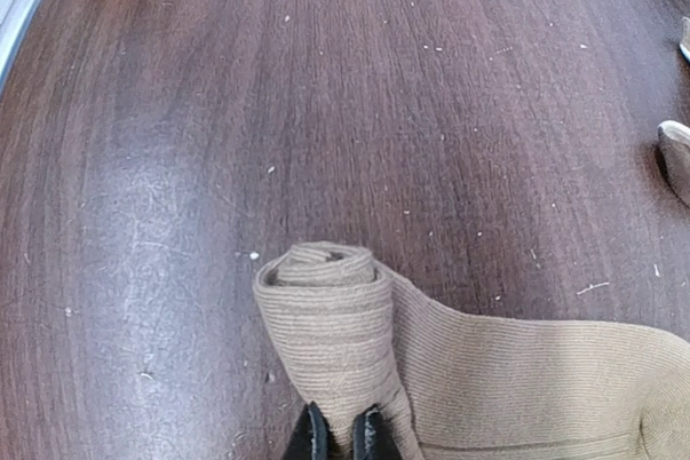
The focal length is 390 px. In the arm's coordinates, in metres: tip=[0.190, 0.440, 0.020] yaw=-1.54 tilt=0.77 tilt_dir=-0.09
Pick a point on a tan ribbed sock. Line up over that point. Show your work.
Tan ribbed sock: at (493, 402)
Where the gripper would land: (341, 419)
Gap right in the picture ≈ 0.049 m
Gap up in the picture ≈ -0.002 m
Picture right, in the arm's axes = (cos(yaw), sin(yaw)) = (cos(-1.54), sin(-1.54)) = (0.031, -1.000)
Picture up, in the arm's axes = (-sin(yaw), cos(yaw)) = (1.000, 0.031)
Move = gap right × picture right + gap up × picture up = 0.049 × (0.031, -1.000) + (-0.002) × (1.000, 0.031) = (0.000, -0.049) m
Goal = tip + move = (0.190, 0.440) + (0.000, -0.049) = (0.190, 0.391) m
Distance to move = √(0.000² + (-0.049)²) = 0.049 m
Lined up already (within 0.02 m)? 0.049 ≥ 0.02, so no
